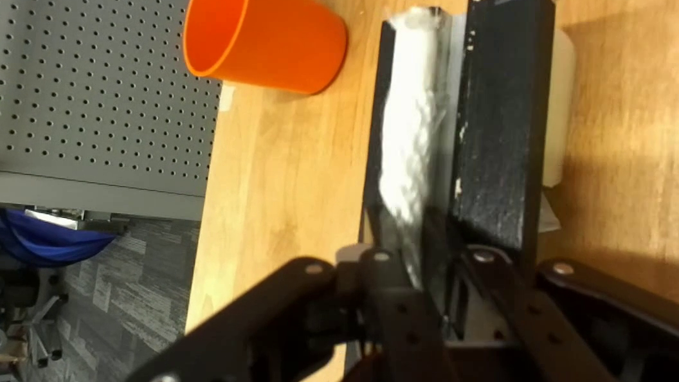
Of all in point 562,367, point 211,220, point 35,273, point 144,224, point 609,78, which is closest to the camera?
point 562,367

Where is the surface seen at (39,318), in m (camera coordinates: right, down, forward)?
(-2.297, 0.978, 3.540)

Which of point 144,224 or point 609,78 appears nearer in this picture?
point 609,78

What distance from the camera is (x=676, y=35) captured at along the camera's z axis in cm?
17.5

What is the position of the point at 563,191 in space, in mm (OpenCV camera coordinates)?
(91, 0, 196)

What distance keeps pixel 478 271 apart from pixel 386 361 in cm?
4.7

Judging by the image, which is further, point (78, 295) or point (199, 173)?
point (78, 295)

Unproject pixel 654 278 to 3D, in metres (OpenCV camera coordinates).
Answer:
(0.110, 0.031, 0.170)

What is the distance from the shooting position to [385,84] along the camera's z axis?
6.79 inches

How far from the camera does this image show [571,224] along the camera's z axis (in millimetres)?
192

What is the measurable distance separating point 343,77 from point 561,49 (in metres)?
0.15

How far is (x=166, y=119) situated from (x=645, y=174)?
90.7 centimetres

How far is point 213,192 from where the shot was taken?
41.6cm

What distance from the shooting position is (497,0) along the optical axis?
0.528 ft

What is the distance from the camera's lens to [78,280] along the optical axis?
3.20 metres

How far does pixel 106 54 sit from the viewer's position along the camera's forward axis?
33.97 inches

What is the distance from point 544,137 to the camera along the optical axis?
153 millimetres

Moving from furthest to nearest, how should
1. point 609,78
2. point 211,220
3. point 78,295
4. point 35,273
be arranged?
point 35,273, point 78,295, point 211,220, point 609,78

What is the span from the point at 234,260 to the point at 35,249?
2.50 metres

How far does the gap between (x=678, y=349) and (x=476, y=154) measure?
0.08 m

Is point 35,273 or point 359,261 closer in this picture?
point 359,261

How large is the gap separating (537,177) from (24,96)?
0.87 m

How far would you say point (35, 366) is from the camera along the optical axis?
3.67 meters
